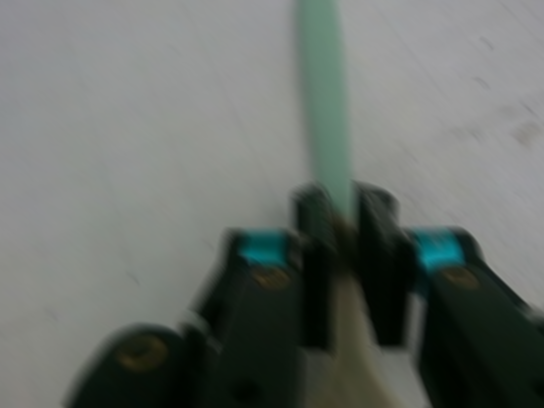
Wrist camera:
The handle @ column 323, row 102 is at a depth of 0.128 metres.
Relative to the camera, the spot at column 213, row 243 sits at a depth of 0.112 metres.
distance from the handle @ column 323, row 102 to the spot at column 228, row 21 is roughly 0.056 metres
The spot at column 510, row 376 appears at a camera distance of 0.043 metres.
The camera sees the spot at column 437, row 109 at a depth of 0.124 metres.
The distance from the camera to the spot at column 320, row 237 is 0.074 metres.
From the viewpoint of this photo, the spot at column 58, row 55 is 0.149 metres away.
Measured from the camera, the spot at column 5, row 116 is 0.139 metres away.
